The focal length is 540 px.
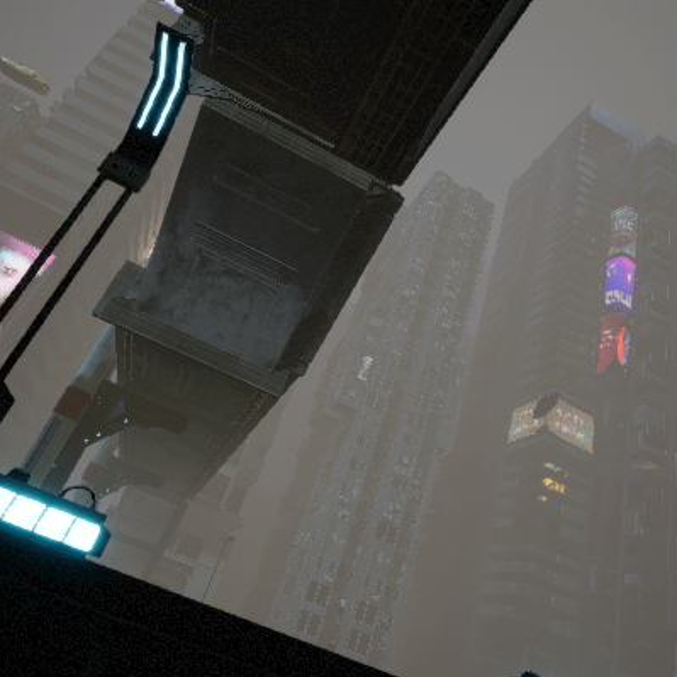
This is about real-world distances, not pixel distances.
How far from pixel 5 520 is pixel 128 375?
588 inches

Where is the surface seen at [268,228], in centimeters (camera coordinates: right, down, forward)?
(-174, -272, 1353)

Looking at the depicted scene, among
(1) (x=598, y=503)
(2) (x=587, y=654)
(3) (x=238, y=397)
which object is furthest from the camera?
(1) (x=598, y=503)

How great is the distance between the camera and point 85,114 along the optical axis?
65166 millimetres

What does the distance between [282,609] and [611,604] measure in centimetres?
4155

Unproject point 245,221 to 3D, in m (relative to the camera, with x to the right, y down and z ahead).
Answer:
(-2.33, -2.89, 13.49)

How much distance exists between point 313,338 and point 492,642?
227 feet

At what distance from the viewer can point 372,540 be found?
62922 mm

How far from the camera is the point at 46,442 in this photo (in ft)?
58.1

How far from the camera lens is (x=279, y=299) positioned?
14468 millimetres

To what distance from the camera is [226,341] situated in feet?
50.0

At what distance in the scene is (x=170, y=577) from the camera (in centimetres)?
5888

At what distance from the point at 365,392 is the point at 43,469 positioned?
55258mm

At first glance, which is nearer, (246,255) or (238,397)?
(246,255)

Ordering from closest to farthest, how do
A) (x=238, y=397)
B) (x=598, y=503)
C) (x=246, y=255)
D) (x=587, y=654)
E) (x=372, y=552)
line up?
1. (x=246, y=255)
2. (x=238, y=397)
3. (x=372, y=552)
4. (x=587, y=654)
5. (x=598, y=503)

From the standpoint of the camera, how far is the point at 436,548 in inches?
3110

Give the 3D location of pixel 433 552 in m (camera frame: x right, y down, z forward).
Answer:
(13.82, 31.36, 78.96)

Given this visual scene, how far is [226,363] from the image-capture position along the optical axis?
601 inches

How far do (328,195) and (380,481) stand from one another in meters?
59.0

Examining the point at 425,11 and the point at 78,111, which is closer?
the point at 425,11

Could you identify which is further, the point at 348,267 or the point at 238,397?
the point at 238,397

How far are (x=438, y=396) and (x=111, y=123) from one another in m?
54.7

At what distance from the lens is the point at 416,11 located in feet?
27.5
